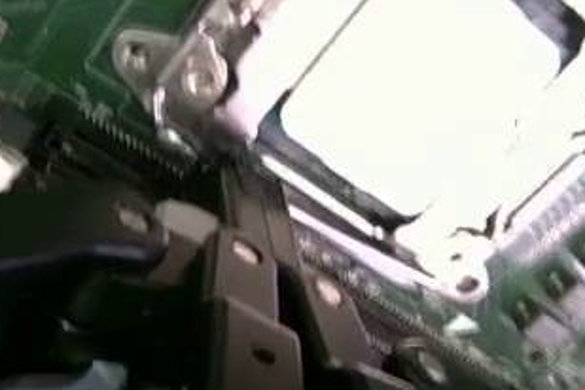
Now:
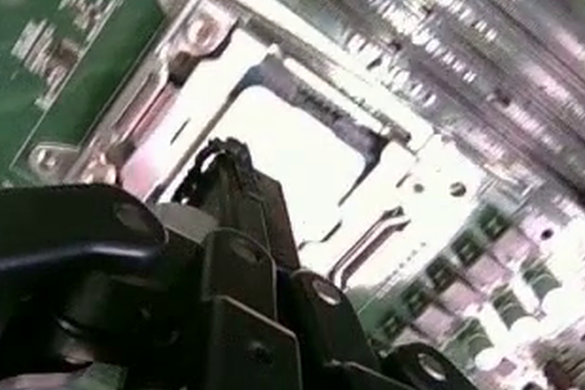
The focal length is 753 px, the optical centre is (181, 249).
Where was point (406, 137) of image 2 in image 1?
out of view
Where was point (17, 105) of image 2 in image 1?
out of view
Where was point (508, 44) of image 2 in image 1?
out of view
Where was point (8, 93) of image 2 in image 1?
out of view
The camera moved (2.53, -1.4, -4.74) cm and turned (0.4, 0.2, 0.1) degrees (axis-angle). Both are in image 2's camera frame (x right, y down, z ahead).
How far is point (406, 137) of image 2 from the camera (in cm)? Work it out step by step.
Same point in image 1: out of view, so can't triangulate
Estimated depth ≈ 19.3 cm
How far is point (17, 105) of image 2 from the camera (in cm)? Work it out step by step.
Same point in image 1: out of view, so can't triangulate
Estimated depth ≈ 18.9 cm
